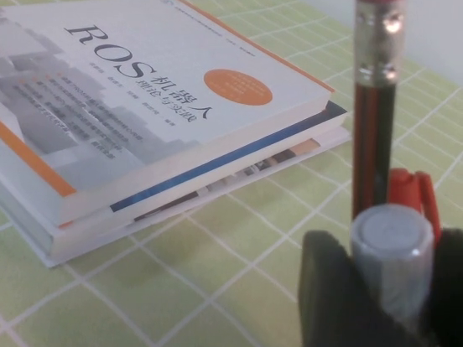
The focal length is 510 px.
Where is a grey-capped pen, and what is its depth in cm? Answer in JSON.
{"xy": [393, 248], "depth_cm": 9.2}
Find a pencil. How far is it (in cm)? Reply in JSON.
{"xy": [377, 93], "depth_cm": 9.1}
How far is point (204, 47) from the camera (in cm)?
40.8
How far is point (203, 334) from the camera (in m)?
0.233
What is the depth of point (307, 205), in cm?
33.8
